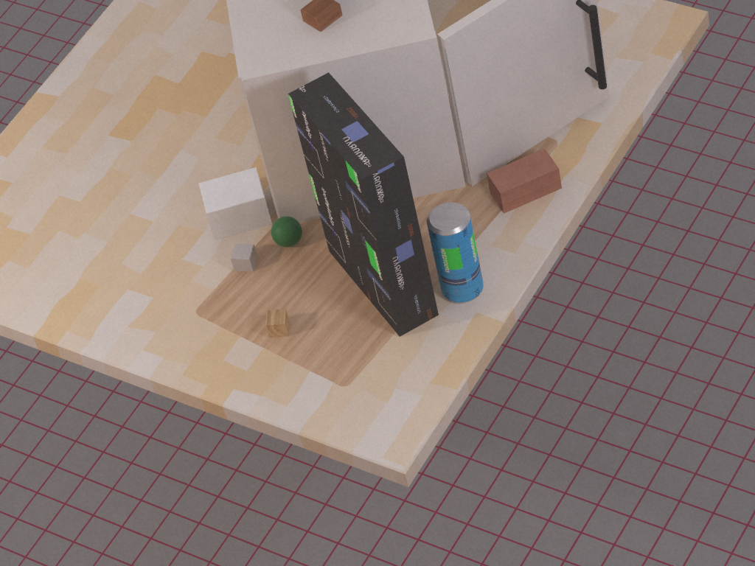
1. For the log: distance between the ball at pixel (286, 231) and the box at pixel (364, 203)?
approximately 0.29 m
2. For the log: distance between the spot at pixel (201, 167) and the can at pixel (455, 252)?
approximately 0.46 m
3. For the log: distance between the spot at pixel (558, 99) and the spot at pixel (279, 187)?
approximately 0.38 m
4. For the log: distance between the spot at pixel (306, 32) and the spot at pixel (684, 178)?
approximately 1.17 m
